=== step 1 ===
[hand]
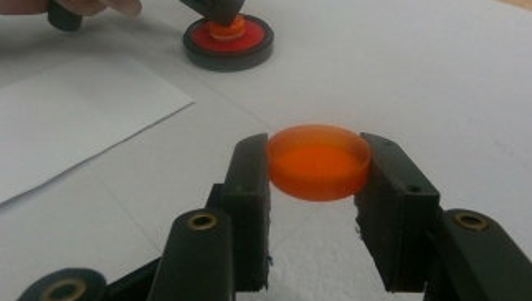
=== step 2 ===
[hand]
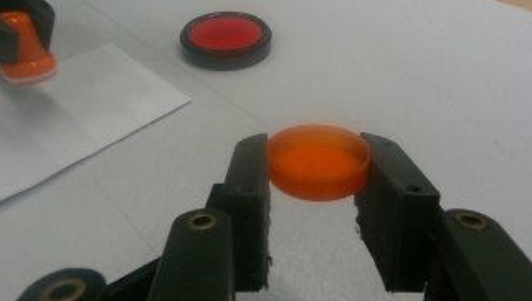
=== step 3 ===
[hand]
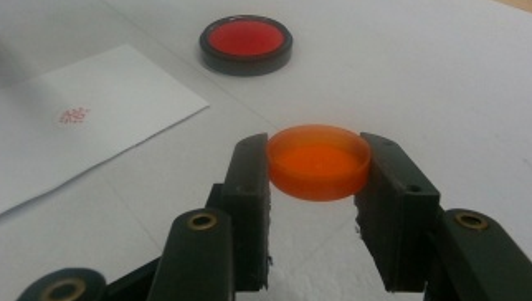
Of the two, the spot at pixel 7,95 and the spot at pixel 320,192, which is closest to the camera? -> the spot at pixel 320,192
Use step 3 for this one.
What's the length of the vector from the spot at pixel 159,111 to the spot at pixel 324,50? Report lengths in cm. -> 13.4 centimetres
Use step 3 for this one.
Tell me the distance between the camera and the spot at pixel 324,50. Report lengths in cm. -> 27.6 centimetres
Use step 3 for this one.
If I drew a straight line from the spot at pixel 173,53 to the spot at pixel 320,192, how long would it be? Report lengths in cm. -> 22.8 centimetres
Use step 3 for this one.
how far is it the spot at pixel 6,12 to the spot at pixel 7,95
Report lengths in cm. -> 13.1 centimetres
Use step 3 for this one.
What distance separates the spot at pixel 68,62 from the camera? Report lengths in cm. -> 26.3 centimetres
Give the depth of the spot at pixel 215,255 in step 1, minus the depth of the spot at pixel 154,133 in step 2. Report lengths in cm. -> -15.2 centimetres
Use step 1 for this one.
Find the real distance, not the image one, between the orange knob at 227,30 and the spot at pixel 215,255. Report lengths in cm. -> 22.5 centimetres
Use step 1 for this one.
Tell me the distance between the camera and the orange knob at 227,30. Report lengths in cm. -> 25.9 centimetres
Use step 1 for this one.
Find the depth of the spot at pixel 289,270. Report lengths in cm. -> 15.2 centimetres
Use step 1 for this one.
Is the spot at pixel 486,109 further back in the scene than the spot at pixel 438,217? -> yes
